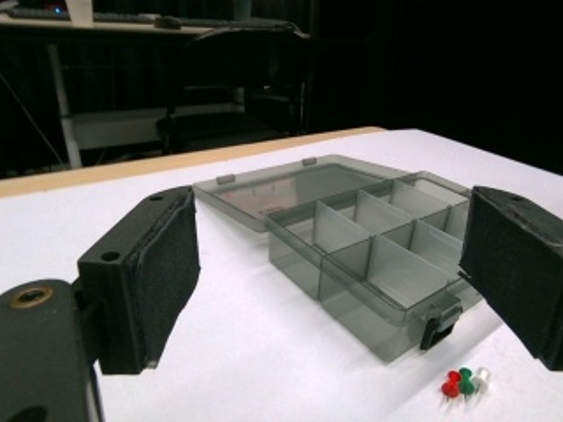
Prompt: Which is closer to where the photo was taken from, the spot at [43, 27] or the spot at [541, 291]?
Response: The spot at [541, 291]

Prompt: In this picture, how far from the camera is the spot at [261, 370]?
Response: Roughly 212 mm

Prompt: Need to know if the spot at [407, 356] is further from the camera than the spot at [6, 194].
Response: No

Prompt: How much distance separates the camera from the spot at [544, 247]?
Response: Roughly 73 mm

